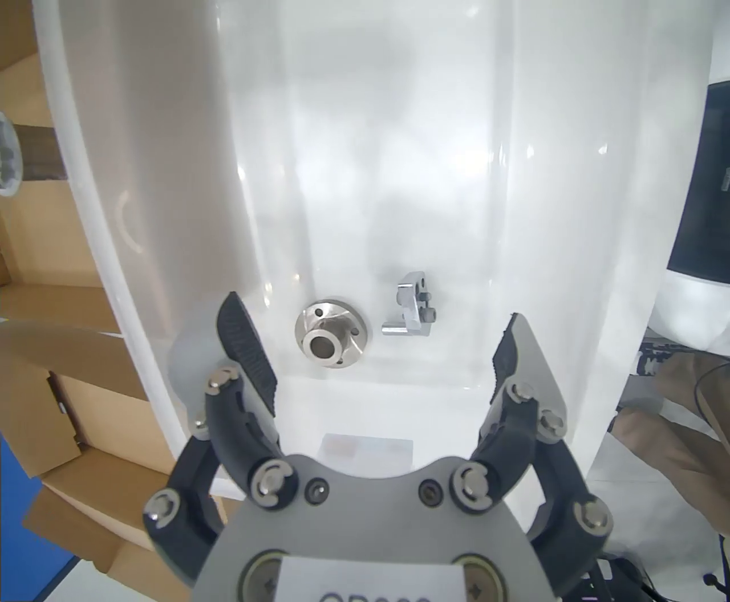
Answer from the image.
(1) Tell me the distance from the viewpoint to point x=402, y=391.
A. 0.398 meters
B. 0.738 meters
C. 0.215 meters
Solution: C
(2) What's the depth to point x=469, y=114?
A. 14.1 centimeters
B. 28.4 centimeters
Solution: A
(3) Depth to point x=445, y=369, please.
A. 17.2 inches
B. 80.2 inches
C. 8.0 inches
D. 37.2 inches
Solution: C
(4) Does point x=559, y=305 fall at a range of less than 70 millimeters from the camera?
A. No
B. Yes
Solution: A
